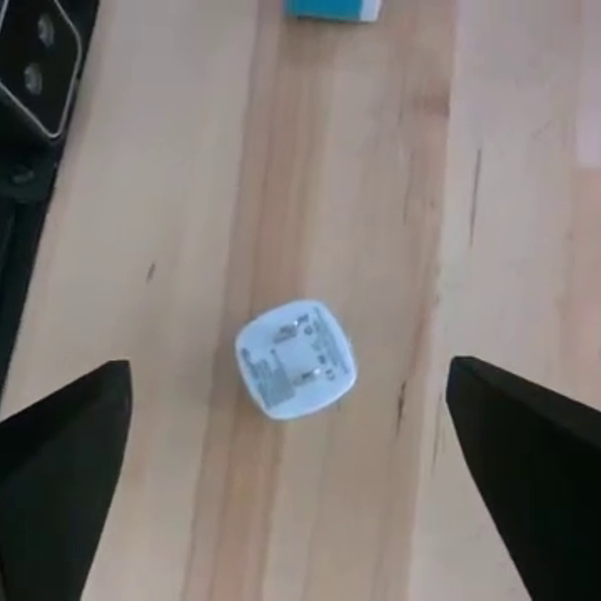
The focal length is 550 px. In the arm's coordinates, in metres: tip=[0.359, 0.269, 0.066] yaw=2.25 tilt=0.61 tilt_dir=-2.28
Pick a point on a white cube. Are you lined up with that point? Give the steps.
White cube: pixel (297, 358)
Going straight down, the gripper lands at: (312, 401)
Gap right in the image ≈ -0.004 m
Gap up in the image ≈ 0.011 m
Image right, in the arm's axes = (cos(yaw), sin(yaw)) = (cos(2.25), sin(2.25)) = (-0.628, 0.778)
Image up, in the arm's axes = (-sin(yaw), cos(yaw)) = (-0.778, -0.628)
Move = gap right × image right + gap up × image up = -0.004 × (-0.628, 0.778) + 0.011 × (-0.778, -0.628) = (-0.006, -0.010) m
Goal = tip + move = (0.359, 0.269) + (-0.006, -0.010) = (0.353, 0.259) m
Length of the move = √((-0.006)² + (-0.010)²) = 0.012 m
Lined up (within 0.02 m)? 0.012 < 0.02, so yes
